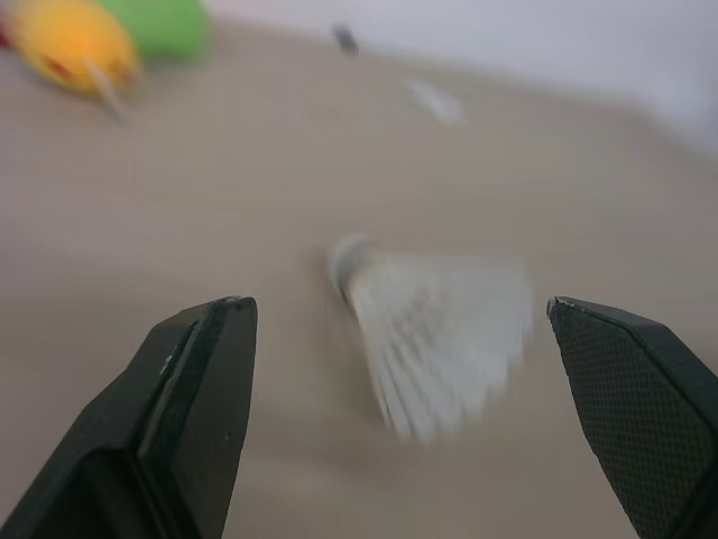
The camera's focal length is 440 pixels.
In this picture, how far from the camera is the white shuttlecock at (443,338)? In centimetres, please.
The white shuttlecock at (443,338) sits about 17.4 centimetres away.
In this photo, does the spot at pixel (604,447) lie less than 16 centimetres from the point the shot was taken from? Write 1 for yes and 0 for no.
1
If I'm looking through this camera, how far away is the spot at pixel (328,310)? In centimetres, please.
Roughly 18.1 centimetres.
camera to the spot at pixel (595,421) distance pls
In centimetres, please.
That's 8.4 centimetres.
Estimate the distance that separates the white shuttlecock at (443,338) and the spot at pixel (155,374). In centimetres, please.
12.7 centimetres
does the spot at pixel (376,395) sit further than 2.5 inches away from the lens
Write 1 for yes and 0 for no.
1
